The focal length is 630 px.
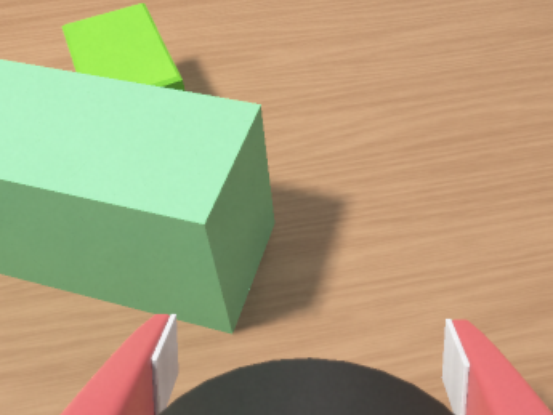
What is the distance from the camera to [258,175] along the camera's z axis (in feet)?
0.70

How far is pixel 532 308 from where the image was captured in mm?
220

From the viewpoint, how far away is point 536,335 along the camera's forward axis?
214mm

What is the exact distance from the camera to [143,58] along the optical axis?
0.825ft

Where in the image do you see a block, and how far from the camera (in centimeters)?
[122,48], 25.6 centimeters

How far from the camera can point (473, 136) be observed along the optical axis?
10.59 inches

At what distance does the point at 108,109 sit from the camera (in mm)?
201

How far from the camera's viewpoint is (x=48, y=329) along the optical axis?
229mm

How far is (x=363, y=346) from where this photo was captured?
0.22 m
